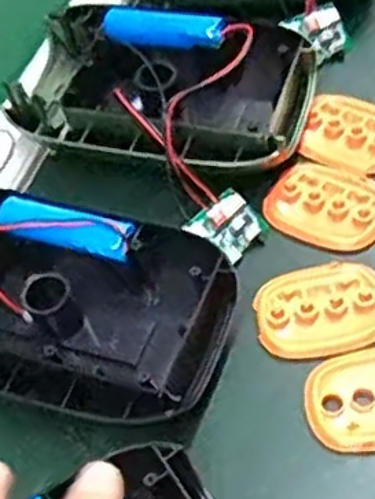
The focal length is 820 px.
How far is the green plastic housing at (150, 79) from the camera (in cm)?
43.9
